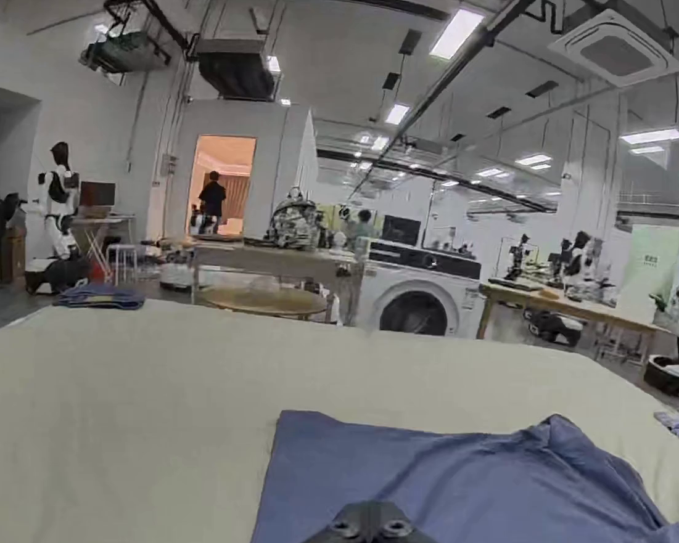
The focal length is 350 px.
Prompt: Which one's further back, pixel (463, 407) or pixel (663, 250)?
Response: pixel (663, 250)

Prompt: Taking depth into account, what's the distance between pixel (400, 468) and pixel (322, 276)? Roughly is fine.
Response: about 140 cm

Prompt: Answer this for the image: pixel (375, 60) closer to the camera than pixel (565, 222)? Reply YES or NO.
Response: NO

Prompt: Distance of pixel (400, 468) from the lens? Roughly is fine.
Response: about 42 cm

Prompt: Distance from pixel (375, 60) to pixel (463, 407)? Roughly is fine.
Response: about 888 cm

